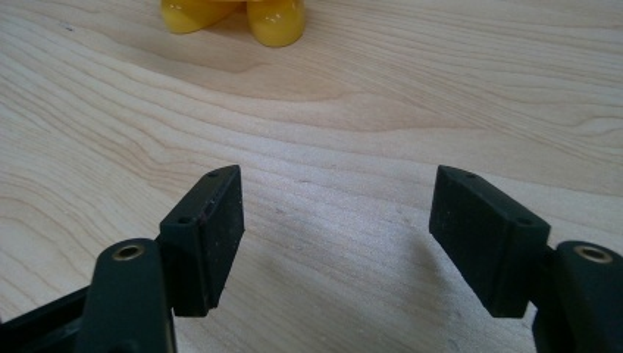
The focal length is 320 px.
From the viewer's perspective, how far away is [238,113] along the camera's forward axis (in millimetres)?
152

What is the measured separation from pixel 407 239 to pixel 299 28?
127mm

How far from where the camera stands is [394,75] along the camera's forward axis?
15.6 centimetres

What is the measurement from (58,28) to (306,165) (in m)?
0.20

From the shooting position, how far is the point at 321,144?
0.454 ft

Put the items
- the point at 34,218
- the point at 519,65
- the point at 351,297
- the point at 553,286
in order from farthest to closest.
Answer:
the point at 519,65 > the point at 34,218 > the point at 351,297 > the point at 553,286

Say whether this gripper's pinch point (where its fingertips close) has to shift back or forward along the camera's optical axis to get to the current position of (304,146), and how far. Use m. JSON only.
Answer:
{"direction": "forward", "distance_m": 0.026}

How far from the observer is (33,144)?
153 millimetres

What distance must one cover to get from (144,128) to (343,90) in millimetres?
97

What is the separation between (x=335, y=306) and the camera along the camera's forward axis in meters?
0.10

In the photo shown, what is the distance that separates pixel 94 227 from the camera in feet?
0.42

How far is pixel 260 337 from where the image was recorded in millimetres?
101

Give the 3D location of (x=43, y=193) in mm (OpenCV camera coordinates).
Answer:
(-116, 7, 138)

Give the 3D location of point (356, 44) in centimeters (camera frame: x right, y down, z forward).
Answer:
(2.4, -7.0, 17.1)

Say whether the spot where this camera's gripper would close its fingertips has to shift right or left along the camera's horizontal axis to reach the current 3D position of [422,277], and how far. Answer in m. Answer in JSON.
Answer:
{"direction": "right", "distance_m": 0.028}

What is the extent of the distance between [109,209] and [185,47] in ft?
0.34

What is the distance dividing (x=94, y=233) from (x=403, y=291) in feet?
0.39

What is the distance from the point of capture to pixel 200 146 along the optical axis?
0.471 feet

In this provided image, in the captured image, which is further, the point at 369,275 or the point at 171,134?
the point at 171,134

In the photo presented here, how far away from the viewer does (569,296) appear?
5.6 centimetres

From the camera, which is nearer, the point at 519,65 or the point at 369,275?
the point at 369,275

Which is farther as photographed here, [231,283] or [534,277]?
[231,283]

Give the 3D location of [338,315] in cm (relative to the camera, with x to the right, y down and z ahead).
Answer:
(0.9, 4.5, 10.3)

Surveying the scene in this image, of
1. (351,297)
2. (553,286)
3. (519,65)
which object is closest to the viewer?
(553,286)

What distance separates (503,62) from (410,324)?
0.13m

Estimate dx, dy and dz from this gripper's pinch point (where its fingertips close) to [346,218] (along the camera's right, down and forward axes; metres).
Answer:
(0.004, 0.009, 0.007)

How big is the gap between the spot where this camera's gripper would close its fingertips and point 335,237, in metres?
0.02
